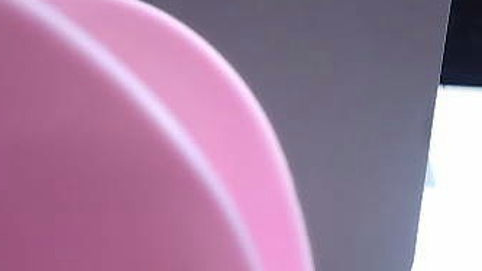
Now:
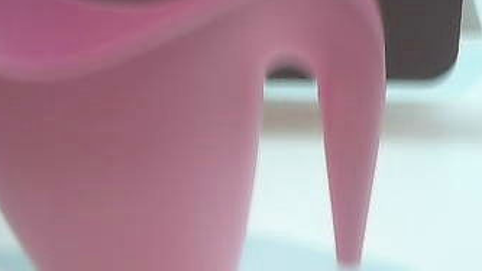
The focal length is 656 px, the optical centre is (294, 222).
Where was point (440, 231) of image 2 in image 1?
out of view
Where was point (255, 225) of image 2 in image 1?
out of view
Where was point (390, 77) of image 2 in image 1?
out of view
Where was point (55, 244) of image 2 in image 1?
out of view
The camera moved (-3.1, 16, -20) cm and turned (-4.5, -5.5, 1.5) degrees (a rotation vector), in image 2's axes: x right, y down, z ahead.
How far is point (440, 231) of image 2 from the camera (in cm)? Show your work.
Match in image 1: out of view, so can't triangulate
Depth ≈ 48.3 cm
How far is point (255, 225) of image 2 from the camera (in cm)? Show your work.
Match in image 1: out of view, so can't triangulate
Depth ≈ 50.3 cm
